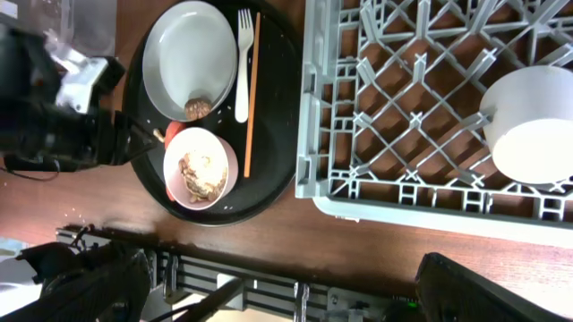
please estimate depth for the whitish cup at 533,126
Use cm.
21.1cm
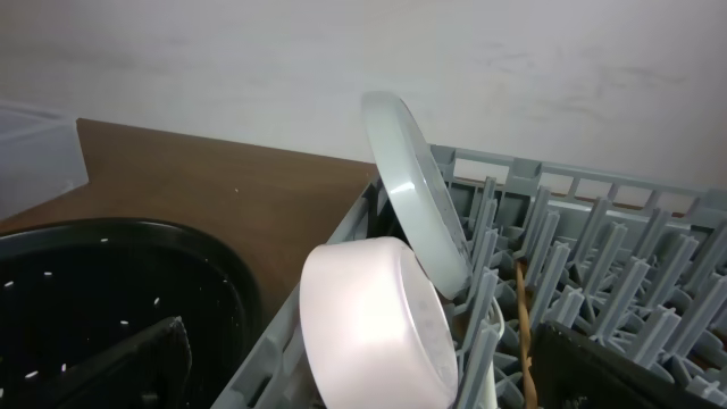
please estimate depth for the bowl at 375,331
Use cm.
17.4cm
